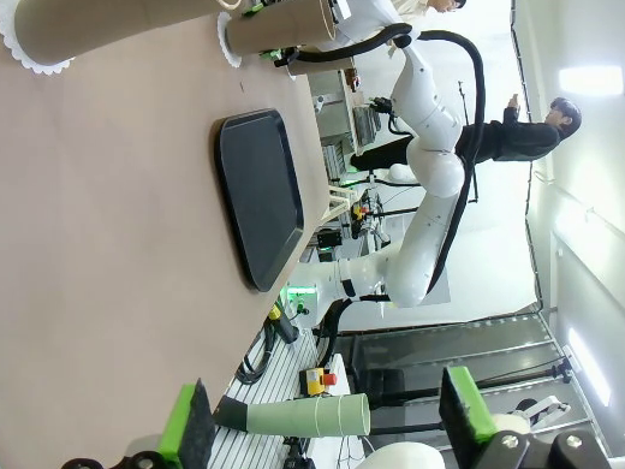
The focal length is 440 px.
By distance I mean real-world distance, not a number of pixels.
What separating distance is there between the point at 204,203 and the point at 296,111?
654 millimetres

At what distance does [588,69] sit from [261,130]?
2499 millimetres

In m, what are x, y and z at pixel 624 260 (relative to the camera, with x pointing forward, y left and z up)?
(2.239, -1.944, -0.164)

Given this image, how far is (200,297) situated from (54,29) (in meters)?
0.323

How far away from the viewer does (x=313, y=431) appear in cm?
78.5

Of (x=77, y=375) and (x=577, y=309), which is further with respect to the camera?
(x=577, y=309)

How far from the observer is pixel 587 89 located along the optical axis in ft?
7.606

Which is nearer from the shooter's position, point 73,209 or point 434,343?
point 73,209

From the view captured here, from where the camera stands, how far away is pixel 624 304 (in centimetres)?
226.4

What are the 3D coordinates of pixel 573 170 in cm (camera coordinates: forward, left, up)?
(274.7, -188.8, 46.6)

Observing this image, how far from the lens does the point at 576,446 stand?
3.02 inches

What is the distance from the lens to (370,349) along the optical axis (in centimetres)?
343.8

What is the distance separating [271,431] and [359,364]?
262.0cm

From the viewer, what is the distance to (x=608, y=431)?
2.480 m

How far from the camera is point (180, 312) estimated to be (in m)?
0.433

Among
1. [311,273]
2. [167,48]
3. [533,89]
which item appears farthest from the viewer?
[533,89]

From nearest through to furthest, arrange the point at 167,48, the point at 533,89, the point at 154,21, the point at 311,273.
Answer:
the point at 154,21 → the point at 167,48 → the point at 311,273 → the point at 533,89

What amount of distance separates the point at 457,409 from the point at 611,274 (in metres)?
3.016

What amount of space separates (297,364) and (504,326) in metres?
2.878

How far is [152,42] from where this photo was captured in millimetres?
431

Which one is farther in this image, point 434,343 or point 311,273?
point 434,343

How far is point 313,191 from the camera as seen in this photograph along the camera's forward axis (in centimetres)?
116.9

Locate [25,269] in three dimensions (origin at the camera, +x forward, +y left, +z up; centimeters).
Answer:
(24.0, 18.5, -2.3)
